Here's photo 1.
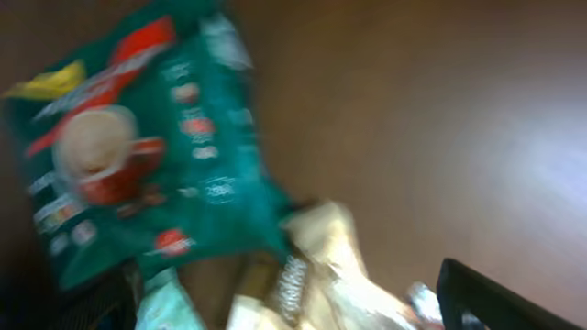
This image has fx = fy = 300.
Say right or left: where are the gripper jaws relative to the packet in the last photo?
right
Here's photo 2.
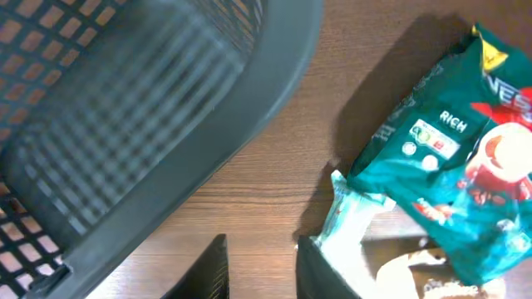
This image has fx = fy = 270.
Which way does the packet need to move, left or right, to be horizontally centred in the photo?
left
